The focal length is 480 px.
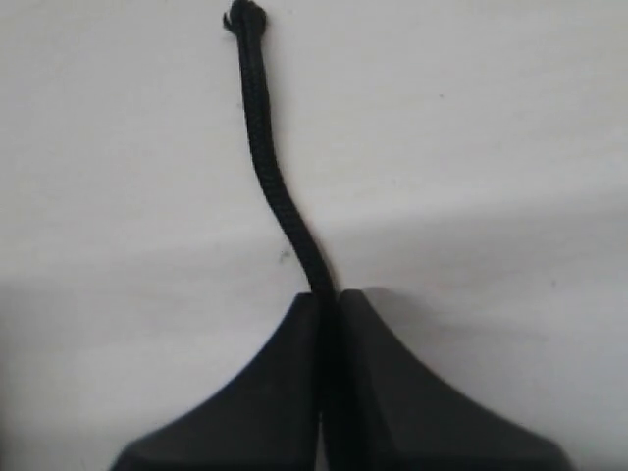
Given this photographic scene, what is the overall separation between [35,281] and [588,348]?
0.162 metres

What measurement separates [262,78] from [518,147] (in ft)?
0.244

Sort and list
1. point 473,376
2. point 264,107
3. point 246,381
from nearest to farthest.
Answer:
point 246,381, point 473,376, point 264,107

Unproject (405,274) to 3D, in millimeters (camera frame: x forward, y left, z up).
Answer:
(129, -25, -16)

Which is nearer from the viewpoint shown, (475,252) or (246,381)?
(246,381)

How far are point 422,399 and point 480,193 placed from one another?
0.071 m

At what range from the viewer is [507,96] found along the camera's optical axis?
13.0cm

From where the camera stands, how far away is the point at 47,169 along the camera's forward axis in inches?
6.54

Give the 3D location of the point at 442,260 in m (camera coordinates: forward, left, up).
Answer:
(0.128, -0.034, -0.012)

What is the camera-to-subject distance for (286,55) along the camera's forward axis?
150 mm

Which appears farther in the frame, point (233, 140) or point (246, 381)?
point (233, 140)

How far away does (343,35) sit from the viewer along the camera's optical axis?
0.146 m

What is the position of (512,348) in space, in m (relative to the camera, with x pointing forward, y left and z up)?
(0.120, -0.049, -0.033)

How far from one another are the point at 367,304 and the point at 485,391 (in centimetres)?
3.8

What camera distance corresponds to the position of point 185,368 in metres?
0.141

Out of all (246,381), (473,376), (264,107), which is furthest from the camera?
(264,107)

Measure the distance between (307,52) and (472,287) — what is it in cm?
8.4

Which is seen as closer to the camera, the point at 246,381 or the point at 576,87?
the point at 246,381

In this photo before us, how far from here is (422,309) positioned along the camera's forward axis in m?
0.127

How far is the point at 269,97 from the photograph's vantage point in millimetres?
147

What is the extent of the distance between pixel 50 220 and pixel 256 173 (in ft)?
0.246

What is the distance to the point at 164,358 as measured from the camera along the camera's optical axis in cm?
14.3

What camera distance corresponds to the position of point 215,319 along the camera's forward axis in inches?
5.56
